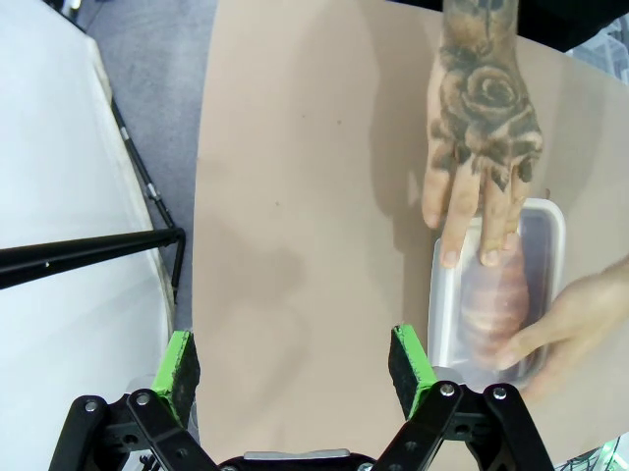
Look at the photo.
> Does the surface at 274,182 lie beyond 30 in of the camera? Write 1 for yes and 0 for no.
0
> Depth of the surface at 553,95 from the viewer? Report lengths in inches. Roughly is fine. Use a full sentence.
From the lens, the surface at 553,95 is about 13 in away.
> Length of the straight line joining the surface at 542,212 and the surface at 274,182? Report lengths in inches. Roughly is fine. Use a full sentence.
The Euclidean distance from the surface at 542,212 to the surface at 274,182 measures 10 in.
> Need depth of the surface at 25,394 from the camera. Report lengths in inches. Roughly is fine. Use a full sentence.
The surface at 25,394 appears at a camera distance of 17 in.
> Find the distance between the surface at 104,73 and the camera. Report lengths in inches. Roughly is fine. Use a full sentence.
The camera sees the surface at 104,73 at a depth of 41 in.
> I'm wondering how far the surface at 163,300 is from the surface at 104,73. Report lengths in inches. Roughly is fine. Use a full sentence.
The Euclidean distance from the surface at 104,73 to the surface at 163,300 measures 34 in.
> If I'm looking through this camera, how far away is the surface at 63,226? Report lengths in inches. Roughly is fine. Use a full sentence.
The surface at 63,226 is at a depth of 27 in.
